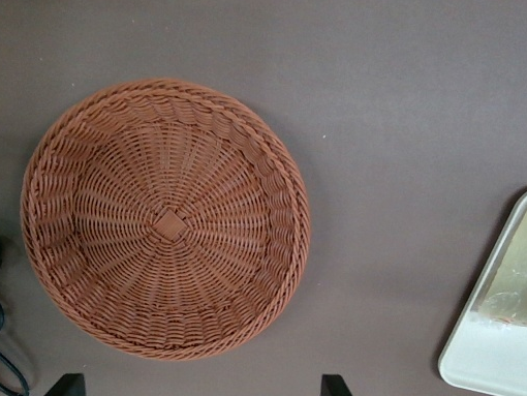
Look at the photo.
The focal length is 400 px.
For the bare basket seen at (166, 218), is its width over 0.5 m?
Nope.

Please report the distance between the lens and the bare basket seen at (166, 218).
Approximately 0.445 m.

